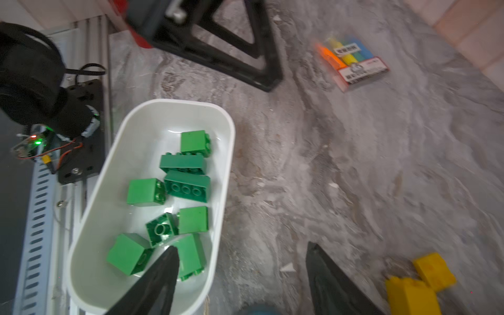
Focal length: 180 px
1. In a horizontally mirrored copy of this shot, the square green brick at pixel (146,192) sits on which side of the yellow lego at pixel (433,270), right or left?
right
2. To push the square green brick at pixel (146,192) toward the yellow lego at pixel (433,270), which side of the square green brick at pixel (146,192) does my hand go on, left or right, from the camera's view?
left
